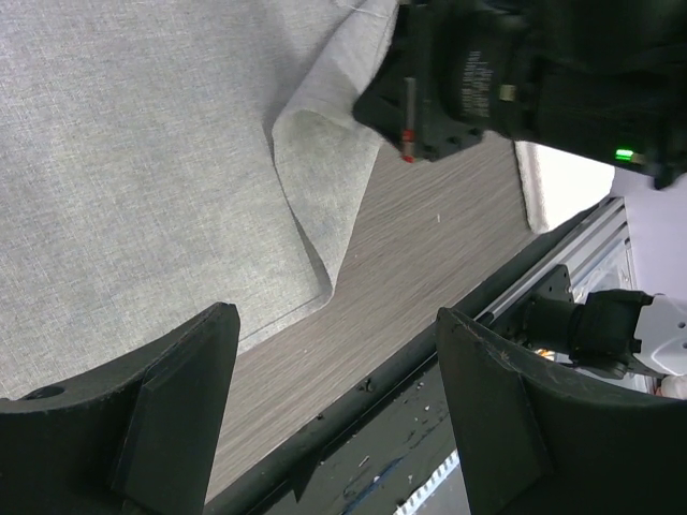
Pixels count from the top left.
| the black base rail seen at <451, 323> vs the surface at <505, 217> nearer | black base rail seen at <451, 323> |
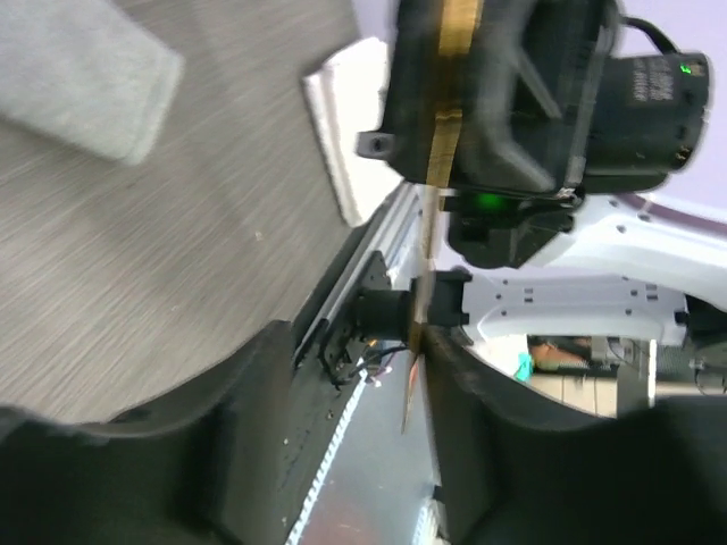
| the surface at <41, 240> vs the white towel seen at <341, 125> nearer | surface at <41, 240> |
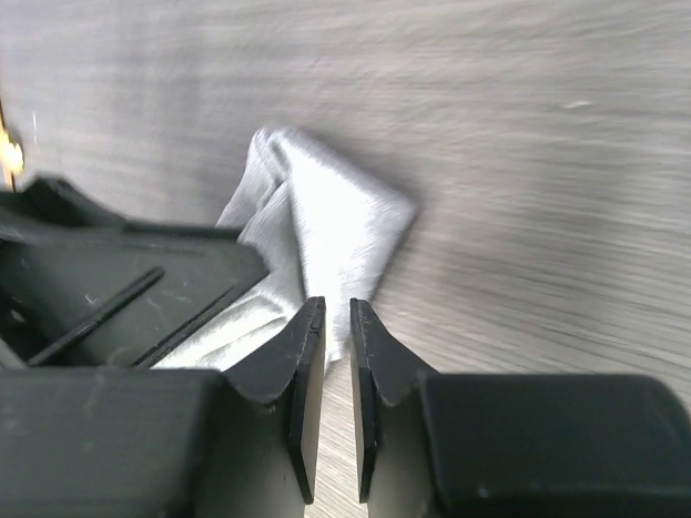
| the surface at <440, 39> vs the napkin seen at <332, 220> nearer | surface at <440, 39> |
